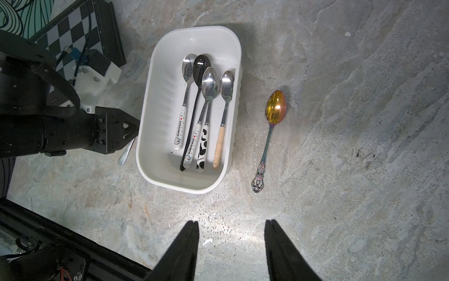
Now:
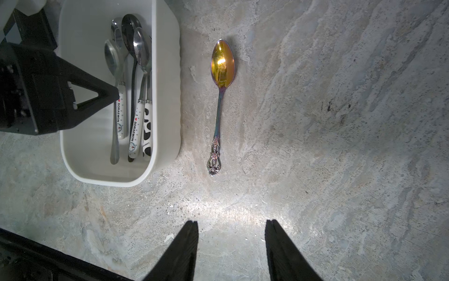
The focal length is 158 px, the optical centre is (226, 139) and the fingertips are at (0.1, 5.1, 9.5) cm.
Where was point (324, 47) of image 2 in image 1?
[357, 108]
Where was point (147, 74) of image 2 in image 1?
[208, 102]
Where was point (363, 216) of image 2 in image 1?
[380, 244]
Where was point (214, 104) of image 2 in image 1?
[263, 135]
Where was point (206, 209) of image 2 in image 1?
[245, 221]
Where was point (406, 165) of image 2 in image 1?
[415, 208]
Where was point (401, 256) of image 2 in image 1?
[408, 280]
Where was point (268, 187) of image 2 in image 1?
[303, 210]
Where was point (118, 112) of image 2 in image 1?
[179, 128]
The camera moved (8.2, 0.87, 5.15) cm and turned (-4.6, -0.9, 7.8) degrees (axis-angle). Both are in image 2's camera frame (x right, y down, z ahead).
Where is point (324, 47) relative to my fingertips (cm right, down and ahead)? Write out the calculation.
Same point in image 1: (357, 108)
Lens distortion: small
Corrected for the turn = (357, 108) rotated by (4.6, 0.9, -7.8) degrees = (358, 76)
Shift in x = 358 - 324 = 34 px
Pixels from centre = 358 - 226 = 132 px
Depth = (focal length · move right - pixels from centre · move ahead) / shift = (158 · 8.2 - 132 · 5.15) / 34 = (1295.6 - 679.8) / 34 = 615.8 / 34 = 18.1 cm
Right of the camera ≈ 11.2 cm
Down from the camera ≈ -9.8 cm
From the fingertips = (right, down, depth) - fingertips = (11.2, -9.8, 18.1) - (0.1, 5.1, 9.5) = (11.1, -14.9, 8.6) cm
Would the fingertips close on that exact spot? no
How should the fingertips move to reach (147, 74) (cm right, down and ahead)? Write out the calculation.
Same point in image 1: (208, 102)
Lens distortion: small
Corrected for the turn = (208, 102) rotated by (4.6, 0.9, -7.8) degrees = (204, 91)
Shift in x = 204 - 147 = 57 px
Pixels from centre = 204 - 226 = -22 px
Depth = (focal length · move right - pixels from centre · move ahead) / shift = (158 · 8.2 - (-22) · 5.15) / 57 = (1295.6 - (-113.3)) / 57 = 1408.9 / 57 = 24.7 cm
Right of the camera ≈ -12.4 cm
Down from the camera ≈ -9.5 cm
From the fingertips = (right, down, depth) - fingertips = (-12.4, -9.5, 24.7) - (0.1, 5.1, 9.5) = (-12.5, -14.6, 15.2) cm
Would the fingertips close on that exact spot? no
